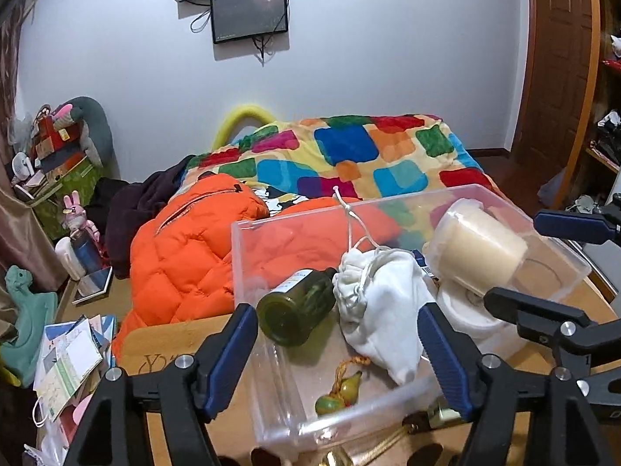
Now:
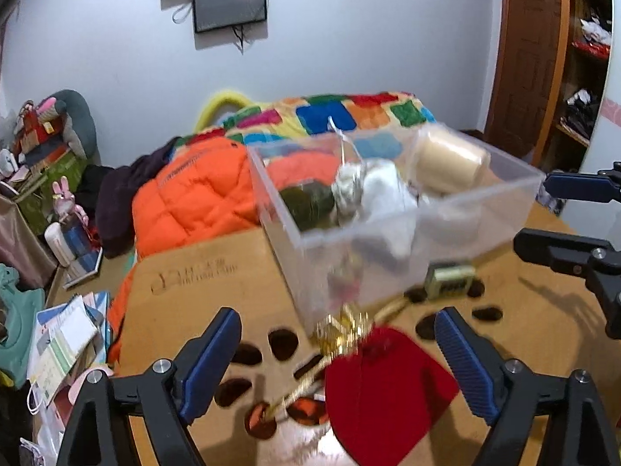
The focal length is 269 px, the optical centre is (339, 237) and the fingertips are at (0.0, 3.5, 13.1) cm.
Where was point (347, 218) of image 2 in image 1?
[348, 325]
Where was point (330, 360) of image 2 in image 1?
out of view
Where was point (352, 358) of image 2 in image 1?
out of view
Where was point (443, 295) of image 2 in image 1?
[446, 425]
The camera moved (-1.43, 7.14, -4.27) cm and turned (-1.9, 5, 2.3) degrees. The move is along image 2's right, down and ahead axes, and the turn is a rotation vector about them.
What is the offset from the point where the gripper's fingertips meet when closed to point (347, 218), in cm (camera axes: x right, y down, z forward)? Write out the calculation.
In image 1: (348, 325)
Lens distortion: small
Corrected for the turn = (348, 325) rotated by (1.9, -5, -2.3) degrees = (328, 315)
Disparity in y = 315 − 218 = 97 px
Pixels from centre = 315 − 237 = 78 px
Depth = (focal length × move down − pixels from centre × move ahead) / disparity = (269 × 7.14 − 78 × (-4.27)) / 97 = (1920.66 − (-333.06)) / 97 = 2253.72 / 97 = 23.2 cm
Right of the camera = (x − centre x) × depth / focal length = (347 − 339) × 23.2 / 269 = 0.7 cm
Down from the camera = (y − centre y) × depth / focal length = (218 − 237) × 23.2 / 269 = -1.6 cm
Offset = (right, down, depth) − fingertips = (0.7, -1.6, 23.2) − (0.0, 3.5, 13.1) = (0.7, -5.1, 10.1) cm
Between the fingers? no
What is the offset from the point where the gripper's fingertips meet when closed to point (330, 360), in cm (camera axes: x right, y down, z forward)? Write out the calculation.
In image 1: out of view, so can't triangulate
Depth ≈ 12.5 cm
Right of the camera ≈ -0.4 cm
Down from the camera ≈ 6.2 cm
Offset = (right, down, depth) − fingertips = (-0.4, 6.2, 12.5) − (0.0, 3.5, 13.1) = (-0.4, 2.7, -0.6) cm
Between the fingers? no
